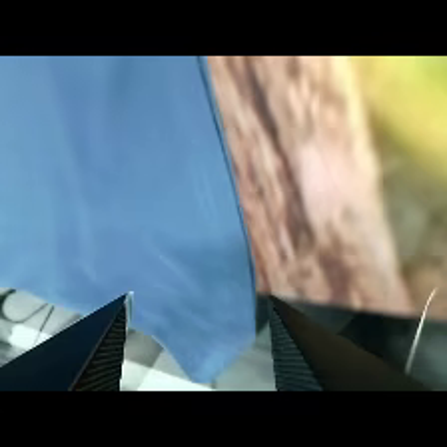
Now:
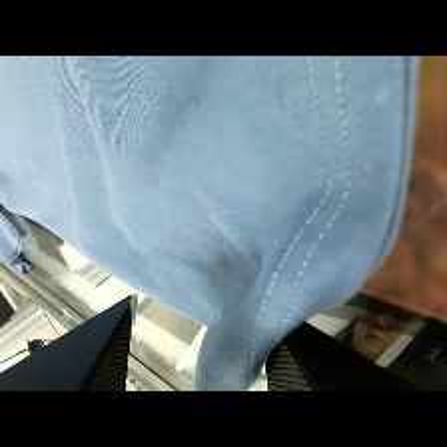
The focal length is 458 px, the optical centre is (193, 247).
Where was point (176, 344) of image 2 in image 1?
[140, 374]
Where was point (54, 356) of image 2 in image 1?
on the gripper
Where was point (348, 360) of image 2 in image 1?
on the gripper
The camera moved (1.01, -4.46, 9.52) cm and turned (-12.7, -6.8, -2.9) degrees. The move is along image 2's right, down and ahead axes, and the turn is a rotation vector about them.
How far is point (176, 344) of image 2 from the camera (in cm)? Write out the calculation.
Same point in image 1: (140, 374)
Lens distortion: small
With the camera's turn undone = (140, 374) rotated by (12.7, 6.8, 2.9) degrees = (192, 267)
Parallax in y = 267 - 344 = -77 px
Pixels from centre = 267 - 247 = 20 px
Depth = (focal length * move down - pixels from centre * move ahead) / parallax = (458 * (-4.46) - 20 * 9.52) / (-77) = (-2042.68 - 190.4) / (-77) = -2233.08 / (-77) = 29.0 cm
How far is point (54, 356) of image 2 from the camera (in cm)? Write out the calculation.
Same point in image 1: it moves with the camera, so can't triangulate
Depth ~ 13.8 cm
